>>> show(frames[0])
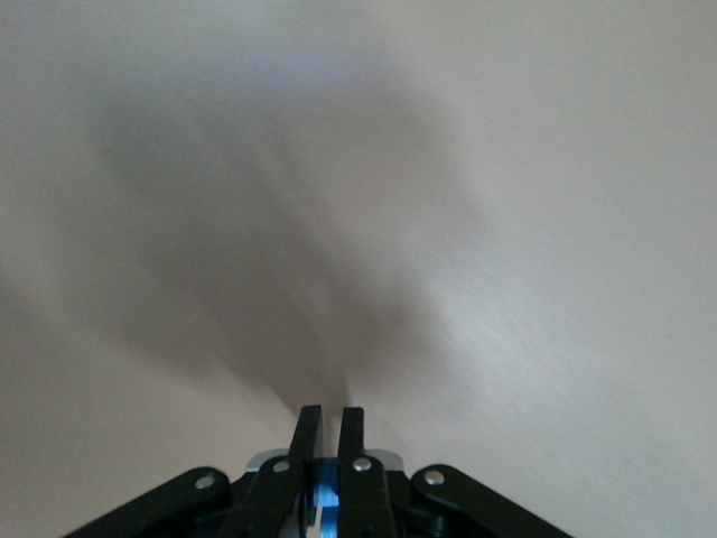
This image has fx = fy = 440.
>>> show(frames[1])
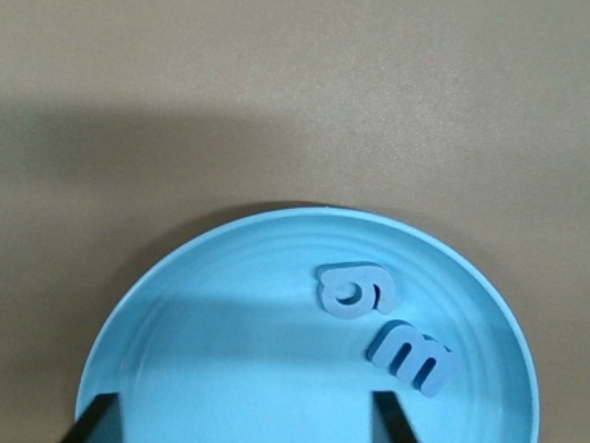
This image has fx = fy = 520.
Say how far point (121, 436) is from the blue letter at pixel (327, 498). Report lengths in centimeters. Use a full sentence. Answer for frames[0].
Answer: A straight line from point (121, 436) to the blue letter at pixel (327, 498) would be 10.1 cm long.
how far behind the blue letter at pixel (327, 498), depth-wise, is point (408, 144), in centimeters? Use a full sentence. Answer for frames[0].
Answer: The additional distance from the camera to point (408, 144), beyond the blue letter at pixel (327, 498), is 2.6 cm.
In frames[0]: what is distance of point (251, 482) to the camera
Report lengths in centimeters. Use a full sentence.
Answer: From where the picture was taken, point (251, 482) is about 11.7 cm away.
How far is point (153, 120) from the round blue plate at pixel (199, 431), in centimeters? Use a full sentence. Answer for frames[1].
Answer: The estimated distance from the round blue plate at pixel (199, 431) to point (153, 120) is 14.1 cm.
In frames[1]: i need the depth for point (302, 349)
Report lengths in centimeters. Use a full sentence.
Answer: The range from the camera to point (302, 349) is 23.2 cm.
